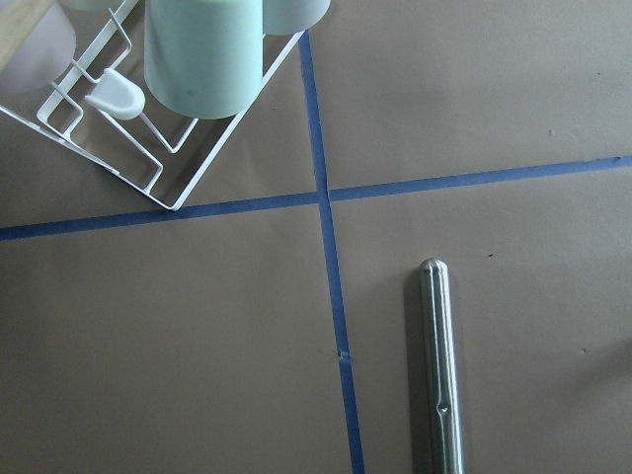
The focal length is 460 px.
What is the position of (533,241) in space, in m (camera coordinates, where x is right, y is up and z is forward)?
(0.187, -0.002, 0.395)

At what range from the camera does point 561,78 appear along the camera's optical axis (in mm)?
404

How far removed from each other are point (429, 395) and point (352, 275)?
11.5 centimetres

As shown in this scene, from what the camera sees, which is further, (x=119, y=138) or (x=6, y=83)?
(x=119, y=138)

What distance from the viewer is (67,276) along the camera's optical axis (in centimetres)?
36.7

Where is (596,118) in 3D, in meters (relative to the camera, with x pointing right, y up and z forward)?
(0.248, 0.108, 0.404)

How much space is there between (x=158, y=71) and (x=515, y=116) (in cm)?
29.7

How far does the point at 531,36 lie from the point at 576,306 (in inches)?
9.45

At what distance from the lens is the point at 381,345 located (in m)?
0.381

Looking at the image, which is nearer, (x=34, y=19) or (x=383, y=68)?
(x=34, y=19)

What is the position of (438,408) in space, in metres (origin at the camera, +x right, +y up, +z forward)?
(0.097, -0.134, 0.365)

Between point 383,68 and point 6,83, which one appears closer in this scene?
point 6,83

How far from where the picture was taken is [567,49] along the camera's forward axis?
40.6 cm

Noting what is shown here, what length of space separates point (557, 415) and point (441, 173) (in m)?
0.228

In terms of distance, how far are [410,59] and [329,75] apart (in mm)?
72

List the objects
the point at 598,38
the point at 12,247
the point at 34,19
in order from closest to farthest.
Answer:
1. the point at 34,19
2. the point at 12,247
3. the point at 598,38

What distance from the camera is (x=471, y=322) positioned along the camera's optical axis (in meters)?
0.388

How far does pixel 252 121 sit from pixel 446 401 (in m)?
0.276

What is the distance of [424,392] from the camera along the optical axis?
0.382 metres

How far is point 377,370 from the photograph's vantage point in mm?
380

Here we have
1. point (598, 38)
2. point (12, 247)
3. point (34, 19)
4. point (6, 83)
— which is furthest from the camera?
point (598, 38)

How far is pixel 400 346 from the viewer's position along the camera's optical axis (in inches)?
15.06

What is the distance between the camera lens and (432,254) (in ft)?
1.274
